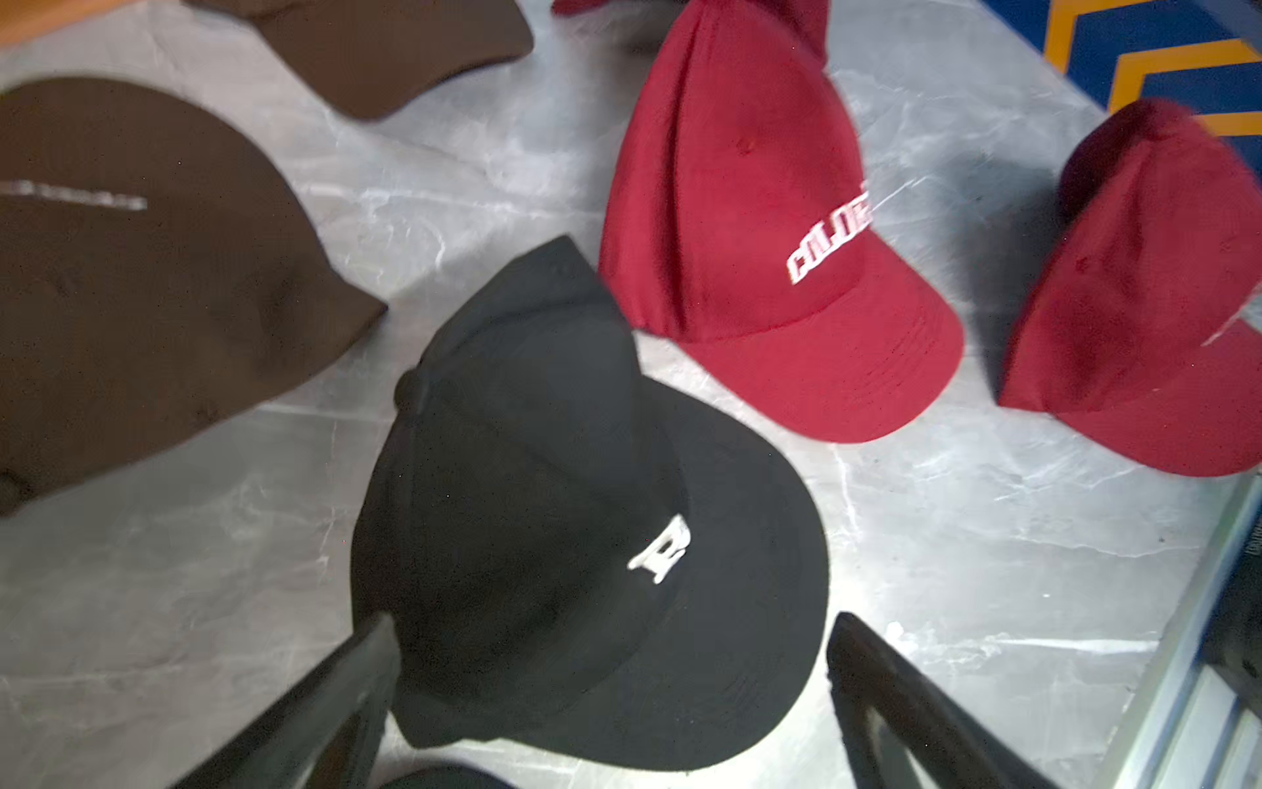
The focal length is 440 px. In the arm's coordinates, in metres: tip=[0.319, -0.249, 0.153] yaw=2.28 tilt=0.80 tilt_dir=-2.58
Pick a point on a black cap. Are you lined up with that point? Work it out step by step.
Black cap: at (547, 479)
Where the gripper would land, going straight down: (591, 602)
Error right in the image ≈ -0.016 m
Error up in the image ≈ 0.036 m
Image right, in the arm's axes = (cos(yaw), sin(yaw)) = (cos(2.28), sin(2.28)) = (-0.651, 0.759)
Image up, in the arm's axes = (-sin(yaw), cos(yaw)) = (-0.759, -0.651)
Move = error right × image right + error up × image up = -0.016 × (-0.651, 0.759) + 0.036 × (-0.759, -0.651) = (-0.017, -0.036) m
Target = tip + move = (0.319, -0.249) + (-0.017, -0.036) = (0.302, -0.285) m
Distance to move = √((-0.017)² + (-0.036)²) = 0.040 m
Lined up (within 0.02 m)? 0.040 ≥ 0.02, so no
